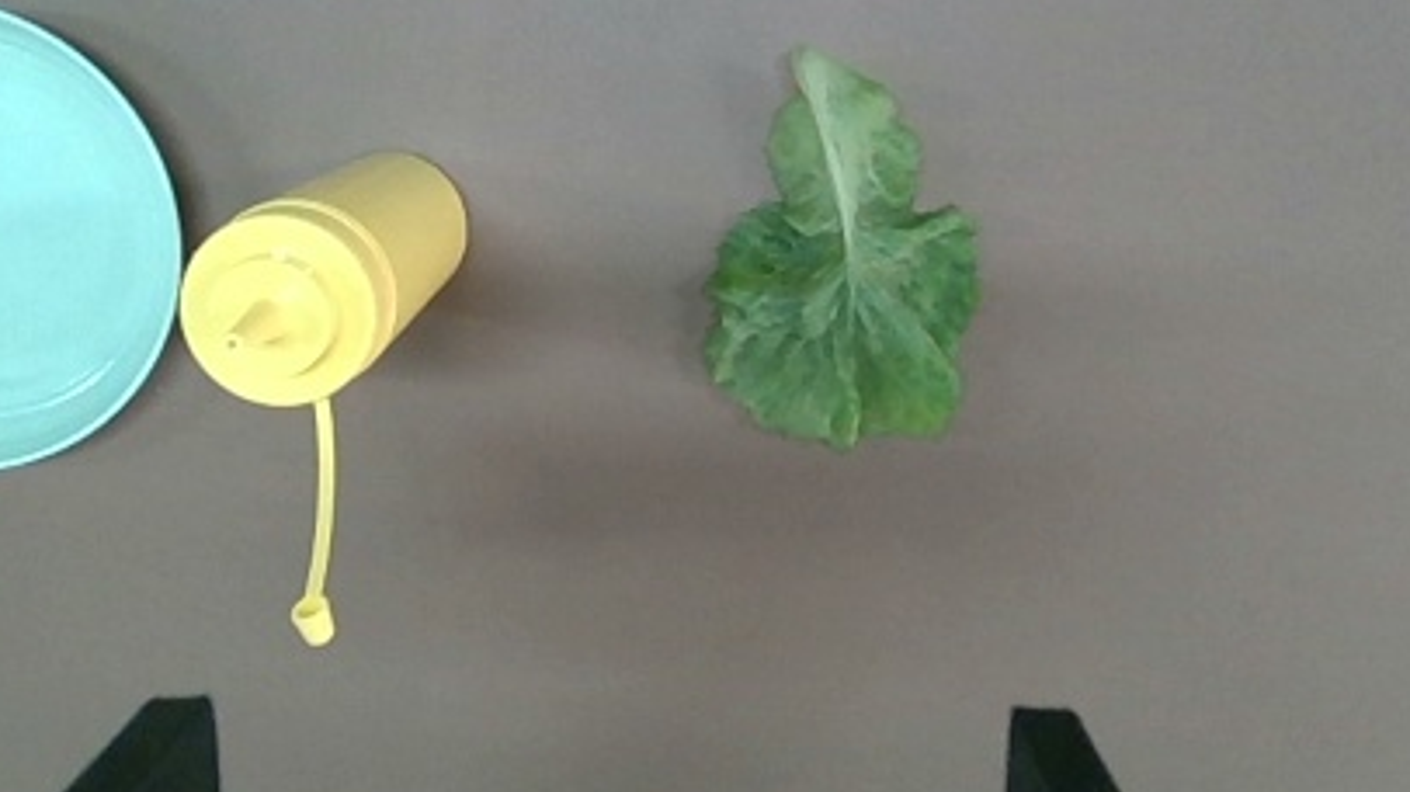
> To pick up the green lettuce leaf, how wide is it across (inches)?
4.2 in
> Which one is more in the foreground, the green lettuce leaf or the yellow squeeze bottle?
the yellow squeeze bottle
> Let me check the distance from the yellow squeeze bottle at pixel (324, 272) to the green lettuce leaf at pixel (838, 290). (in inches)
9.0 in
